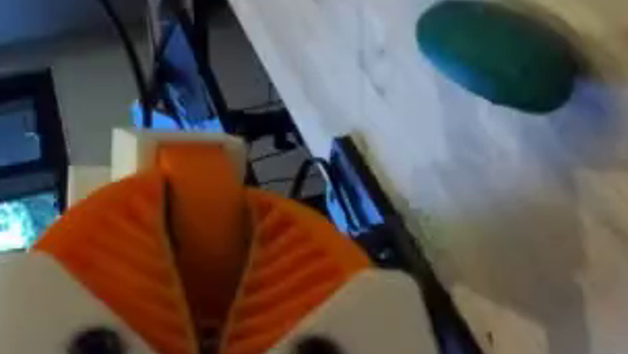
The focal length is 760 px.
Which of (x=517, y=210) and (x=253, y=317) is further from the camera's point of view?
(x=517, y=210)

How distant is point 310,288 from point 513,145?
0.672ft

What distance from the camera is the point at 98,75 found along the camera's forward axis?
3.777 m

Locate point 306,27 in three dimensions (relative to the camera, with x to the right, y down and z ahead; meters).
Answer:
(-0.006, -0.110, 0.558)

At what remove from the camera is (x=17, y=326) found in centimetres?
12.6

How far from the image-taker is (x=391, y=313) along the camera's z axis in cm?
14.7

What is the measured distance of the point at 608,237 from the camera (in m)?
0.297

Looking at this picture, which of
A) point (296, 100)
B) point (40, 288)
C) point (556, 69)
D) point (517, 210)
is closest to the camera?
point (40, 288)

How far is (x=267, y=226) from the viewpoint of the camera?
0.169 m

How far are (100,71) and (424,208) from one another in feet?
11.788

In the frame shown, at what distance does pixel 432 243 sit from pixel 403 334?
0.299 metres

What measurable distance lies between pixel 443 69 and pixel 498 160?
5.9 centimetres

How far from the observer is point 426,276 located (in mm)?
442

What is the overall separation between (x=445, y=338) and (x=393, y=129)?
119 mm

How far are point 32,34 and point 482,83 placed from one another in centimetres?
374.2

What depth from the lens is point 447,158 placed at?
1.308 ft

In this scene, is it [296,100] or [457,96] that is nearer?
[457,96]

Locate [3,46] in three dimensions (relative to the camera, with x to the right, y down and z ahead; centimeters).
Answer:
(-161.2, -67.8, 372.0)

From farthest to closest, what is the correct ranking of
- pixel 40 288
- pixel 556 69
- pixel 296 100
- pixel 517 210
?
pixel 296 100
pixel 517 210
pixel 556 69
pixel 40 288

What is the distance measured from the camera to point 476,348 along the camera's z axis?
1.350ft

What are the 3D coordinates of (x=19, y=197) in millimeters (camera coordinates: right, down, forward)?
(-1424, 104, 3506)

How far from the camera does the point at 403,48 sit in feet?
1.367
